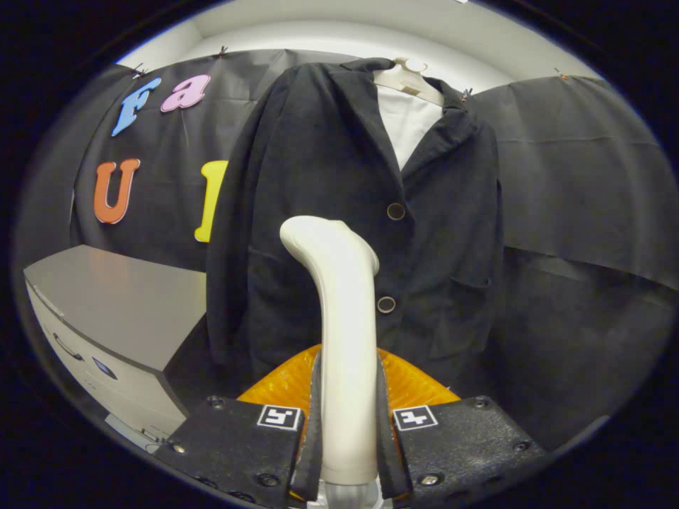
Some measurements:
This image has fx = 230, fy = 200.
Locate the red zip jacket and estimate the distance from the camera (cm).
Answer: No red zip jacket in view.
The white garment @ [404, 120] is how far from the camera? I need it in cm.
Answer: 25.5
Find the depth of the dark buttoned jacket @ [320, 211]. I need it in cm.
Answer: 24.2
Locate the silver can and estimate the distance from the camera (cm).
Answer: Not in frame.
